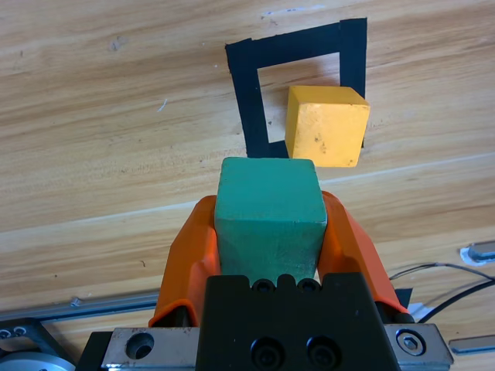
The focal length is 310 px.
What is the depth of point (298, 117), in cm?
17.0
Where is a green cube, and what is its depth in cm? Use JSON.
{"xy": [268, 217], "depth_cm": 11.0}
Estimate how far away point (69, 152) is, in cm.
26.4
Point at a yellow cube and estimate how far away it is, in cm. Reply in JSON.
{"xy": [325, 126], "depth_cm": 17.2}
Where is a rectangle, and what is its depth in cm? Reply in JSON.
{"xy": [246, 93], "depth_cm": 24.0}
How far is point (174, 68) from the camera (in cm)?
22.9
